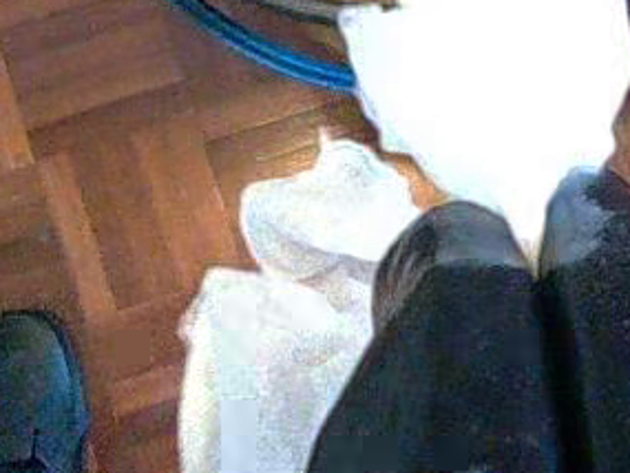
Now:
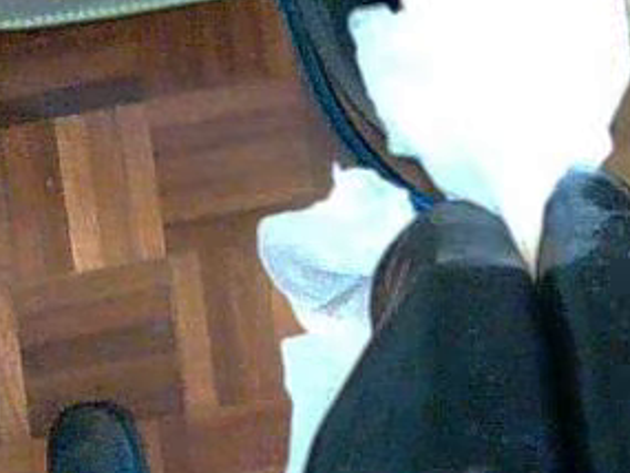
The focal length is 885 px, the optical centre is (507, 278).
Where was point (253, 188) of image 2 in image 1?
[115, 79]
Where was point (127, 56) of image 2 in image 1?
out of view
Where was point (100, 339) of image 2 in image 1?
out of view
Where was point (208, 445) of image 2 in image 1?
[112, 350]
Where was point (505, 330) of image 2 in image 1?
on the gripper
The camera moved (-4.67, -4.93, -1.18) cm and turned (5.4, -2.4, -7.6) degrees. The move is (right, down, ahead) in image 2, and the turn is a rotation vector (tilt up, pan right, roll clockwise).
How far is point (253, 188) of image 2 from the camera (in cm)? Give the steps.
Same point in image 1: (115, 79)
Lens distortion: small
With the camera's turn undone = (115, 79) rotated by (-5.4, 2.4, 7.6) degrees = (188, 122)
Shift in y = 122 - 188 = -66 px
Pixels from centre = 122 - 278 = -156 px
Depth = (focal length · move down - pixels from centre · move ahead) / shift = (885 · (-4.93) - (-156) · (-1.18)) / (-66) = (-4363.05 - 184.08) / (-66) = -4547.13 / (-66) = 68.9 cm
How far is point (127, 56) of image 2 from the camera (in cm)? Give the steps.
Same point in image 1: out of view, so can't triangulate
Depth ≈ 69.9 cm
